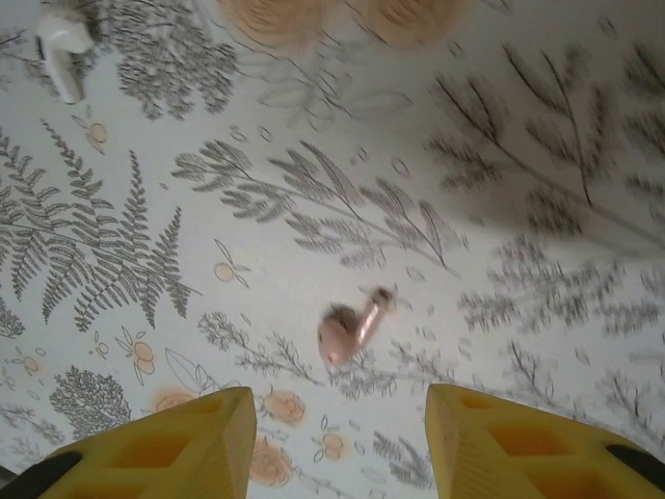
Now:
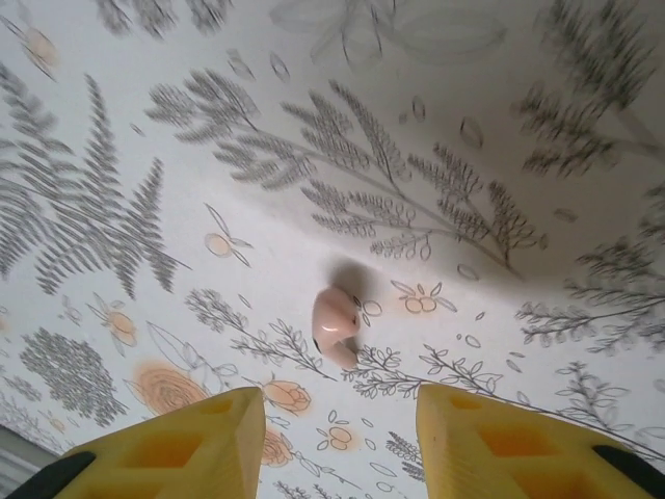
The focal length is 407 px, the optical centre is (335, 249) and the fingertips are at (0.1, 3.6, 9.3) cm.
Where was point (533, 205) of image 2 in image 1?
[452, 215]
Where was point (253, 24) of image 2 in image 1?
[246, 107]
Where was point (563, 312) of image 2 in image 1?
[492, 299]
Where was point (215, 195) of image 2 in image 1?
[221, 231]
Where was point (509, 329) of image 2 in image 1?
[455, 319]
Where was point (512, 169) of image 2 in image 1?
[433, 190]
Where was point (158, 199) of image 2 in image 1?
[177, 238]
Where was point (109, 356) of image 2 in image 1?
[130, 386]
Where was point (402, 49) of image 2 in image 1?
[347, 115]
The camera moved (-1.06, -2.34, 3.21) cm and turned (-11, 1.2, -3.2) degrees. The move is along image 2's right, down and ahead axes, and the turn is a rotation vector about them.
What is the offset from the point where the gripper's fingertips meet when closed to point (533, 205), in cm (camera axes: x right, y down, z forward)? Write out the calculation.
Same point in image 1: (452, 215)
Lens distortion: small
Without the rotation = (452, 215) rotated by (11, -1.2, 3.2) degrees = (451, 141)
Disparity in x = 451 - 533 = -82 px
Pixels from centre = 451 - 335 = 116 px
Depth = (focal length · move right - pixels from centre · move ahead) / disparity = (407 · (-1.06) - 116 · 3.21) / (-82) = (-431.42 - 372.36) / (-82) = -803.78 / (-82) = 9.8 cm
Right of the camera = (x - centre x) · depth / focal length = (533 - 335) · 9.8 / 407 = 4.8 cm
Down from the camera = (y - centre y) · depth / focal length = (205 - 249) · 9.8 / 407 = -1.1 cm
Offset = (right, down, depth) - fingertips = (4.8, -1.1, 9.8) - (0.1, 3.6, 9.3) = (4.7, -4.7, 0.5) cm
Would the fingertips close on that exact spot? no
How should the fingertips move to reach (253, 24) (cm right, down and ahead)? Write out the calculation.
Same point in image 1: (246, 107)
Lens distortion: small
Without the rotation = (246, 107) rotated by (11, -1.2, 3.2) degrees = (239, 5)
Disparity in y = 5 - 24 = -19 px
Pixels from centre = 5 - 249 = -244 px
Depth = (focal length · move down - pixels from centre · move ahead) / disparity = (407 · (-2.34) - (-244) · 3.21) / (-19) = (-952.38 - (-783.24)) / (-19) = -169.14 / (-19) = 8.9 cm
Right of the camera = (x - centre x) · depth / focal length = (253 - 335) · 8.9 / 407 = -1.8 cm
Down from the camera = (y - centre y) · depth / focal length = (24 - 249) · 8.9 / 407 = -4.9 cm
Offset = (right, down, depth) - fingertips = (-1.8, -4.9, 8.9) - (0.1, 3.6, 9.3) = (-1.9, -8.5, -0.4) cm
Would the fingertips close on that exact spot? no
